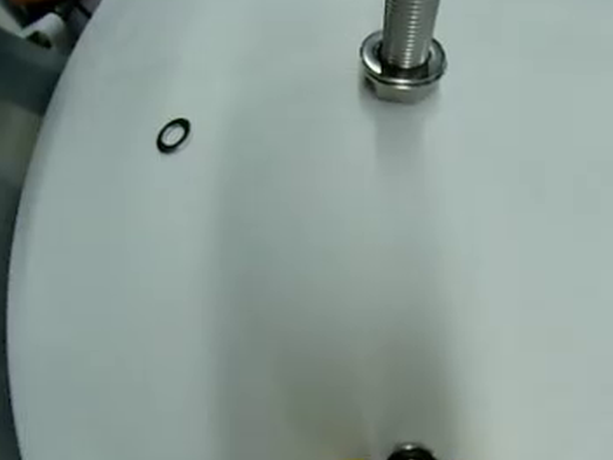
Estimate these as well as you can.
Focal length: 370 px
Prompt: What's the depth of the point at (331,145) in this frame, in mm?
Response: 149 millimetres

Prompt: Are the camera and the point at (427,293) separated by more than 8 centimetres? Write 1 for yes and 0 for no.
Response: 1

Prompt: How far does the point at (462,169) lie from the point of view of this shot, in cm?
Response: 13.7 centimetres

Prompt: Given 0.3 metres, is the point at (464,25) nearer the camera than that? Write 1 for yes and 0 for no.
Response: 1

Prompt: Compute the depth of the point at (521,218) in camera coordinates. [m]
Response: 0.127 metres

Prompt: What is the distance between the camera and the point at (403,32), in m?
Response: 0.121 metres

